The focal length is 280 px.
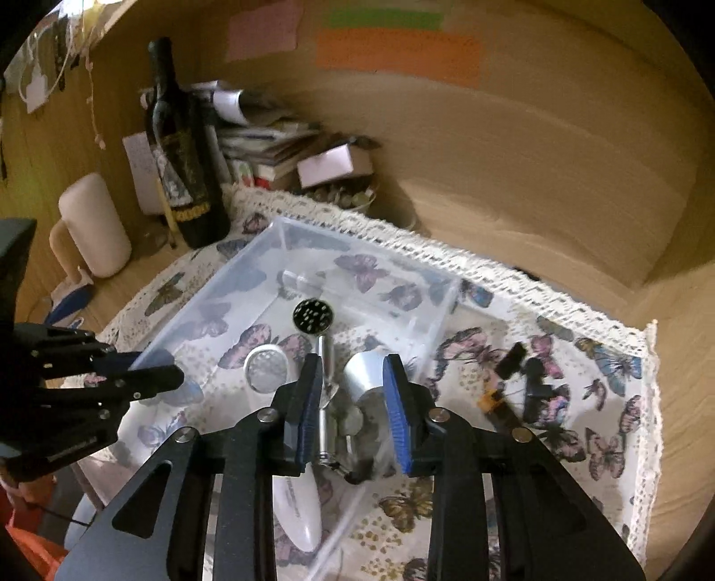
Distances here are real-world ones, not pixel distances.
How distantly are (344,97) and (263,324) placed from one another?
11.61 inches

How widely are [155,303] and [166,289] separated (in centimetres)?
2.3

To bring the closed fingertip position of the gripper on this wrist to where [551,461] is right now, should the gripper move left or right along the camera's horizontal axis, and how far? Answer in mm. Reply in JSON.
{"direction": "right", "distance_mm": 50}

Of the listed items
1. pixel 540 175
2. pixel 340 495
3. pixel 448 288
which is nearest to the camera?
pixel 340 495

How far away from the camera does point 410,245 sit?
296mm

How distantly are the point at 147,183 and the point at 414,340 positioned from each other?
1.457 ft

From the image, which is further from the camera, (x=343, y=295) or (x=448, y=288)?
(x=343, y=295)

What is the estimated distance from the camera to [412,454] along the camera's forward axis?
0.204 feet

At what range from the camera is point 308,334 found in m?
0.229

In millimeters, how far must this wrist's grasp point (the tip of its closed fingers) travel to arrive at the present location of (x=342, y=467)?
87

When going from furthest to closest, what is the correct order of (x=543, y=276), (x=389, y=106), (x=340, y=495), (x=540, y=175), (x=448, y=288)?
(x=543, y=276) → (x=389, y=106) → (x=540, y=175) → (x=448, y=288) → (x=340, y=495)

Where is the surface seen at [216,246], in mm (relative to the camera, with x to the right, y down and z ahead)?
(-168, -63, 313)

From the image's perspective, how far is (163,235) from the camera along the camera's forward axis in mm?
360

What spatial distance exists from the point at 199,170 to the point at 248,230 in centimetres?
10.5

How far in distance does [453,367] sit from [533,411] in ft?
0.291

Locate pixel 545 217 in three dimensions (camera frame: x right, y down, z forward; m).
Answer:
(0.241, -0.098, 0.268)

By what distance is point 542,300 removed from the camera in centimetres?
25.3

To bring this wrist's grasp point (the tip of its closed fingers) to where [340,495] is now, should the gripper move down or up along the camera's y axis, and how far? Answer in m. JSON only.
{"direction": "down", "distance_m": 0.098}

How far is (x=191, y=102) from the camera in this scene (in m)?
0.217

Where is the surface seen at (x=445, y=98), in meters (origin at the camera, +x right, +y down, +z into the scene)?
(0.107, -0.223, 0.239)

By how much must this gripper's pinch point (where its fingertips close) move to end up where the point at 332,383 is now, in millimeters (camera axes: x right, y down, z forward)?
(-15, 28, 68)

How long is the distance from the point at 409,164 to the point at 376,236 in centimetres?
11.4

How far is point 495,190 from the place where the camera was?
0.935ft

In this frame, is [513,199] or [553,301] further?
[513,199]

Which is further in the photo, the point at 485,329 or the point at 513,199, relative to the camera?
the point at 513,199

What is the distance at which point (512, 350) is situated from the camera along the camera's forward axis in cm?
22.8

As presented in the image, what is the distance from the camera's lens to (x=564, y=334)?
0.773 feet
